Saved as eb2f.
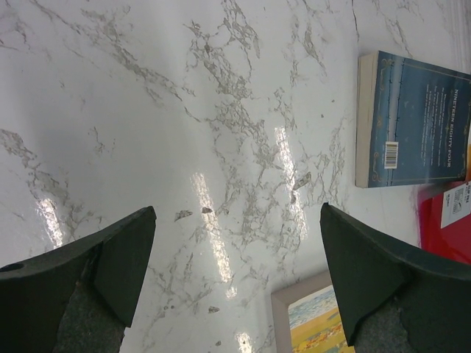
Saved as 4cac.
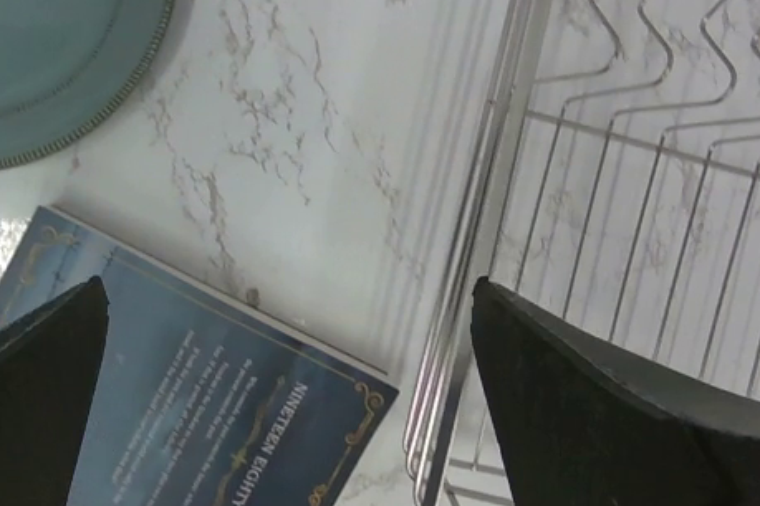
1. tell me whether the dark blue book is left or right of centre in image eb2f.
Right
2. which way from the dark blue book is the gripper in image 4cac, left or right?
Right
